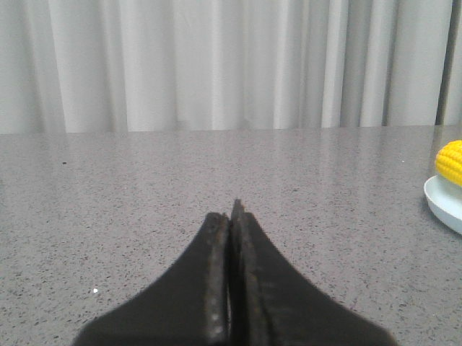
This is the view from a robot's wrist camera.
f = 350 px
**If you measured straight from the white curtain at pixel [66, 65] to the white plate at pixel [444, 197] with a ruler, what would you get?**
approximately 67.6 cm

